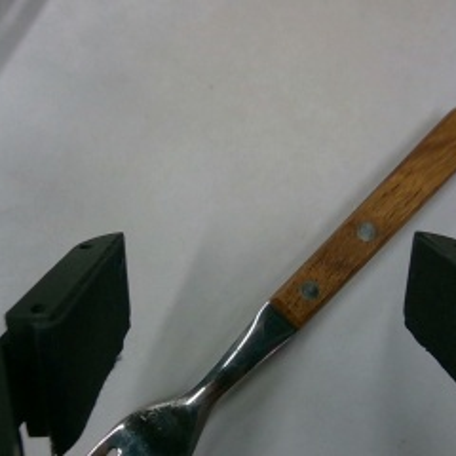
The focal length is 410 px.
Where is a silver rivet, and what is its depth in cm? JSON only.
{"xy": [365, 232], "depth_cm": 13.2}
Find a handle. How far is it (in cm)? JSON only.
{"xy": [455, 137], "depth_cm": 14.2}
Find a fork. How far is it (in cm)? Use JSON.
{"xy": [160, 430], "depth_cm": 12.3}
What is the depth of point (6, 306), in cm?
13.5
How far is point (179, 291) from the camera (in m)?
0.137
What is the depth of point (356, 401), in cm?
13.0
